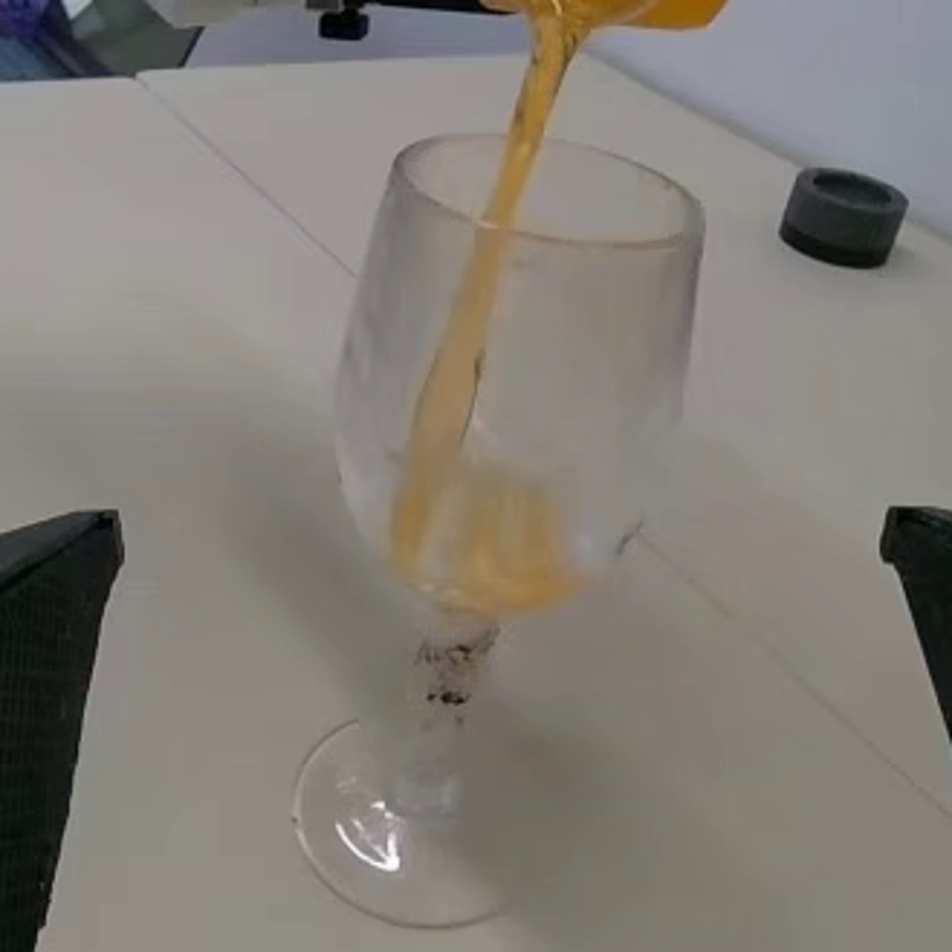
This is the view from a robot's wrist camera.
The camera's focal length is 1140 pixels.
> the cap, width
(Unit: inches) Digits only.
2.4
